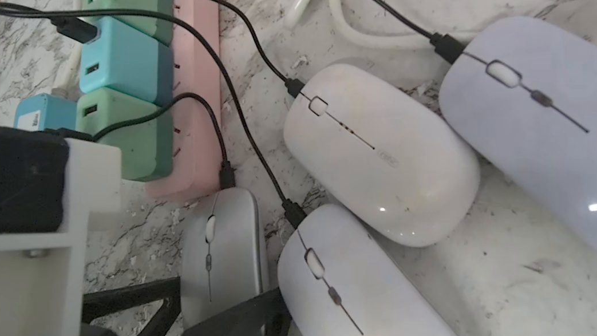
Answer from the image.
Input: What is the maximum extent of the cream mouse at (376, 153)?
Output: About 0.105 m.
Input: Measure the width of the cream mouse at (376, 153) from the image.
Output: About 0.056 m.
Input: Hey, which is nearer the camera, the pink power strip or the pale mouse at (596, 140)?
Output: The pale mouse.
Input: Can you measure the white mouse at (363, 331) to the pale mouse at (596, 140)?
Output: About 0.116 m.
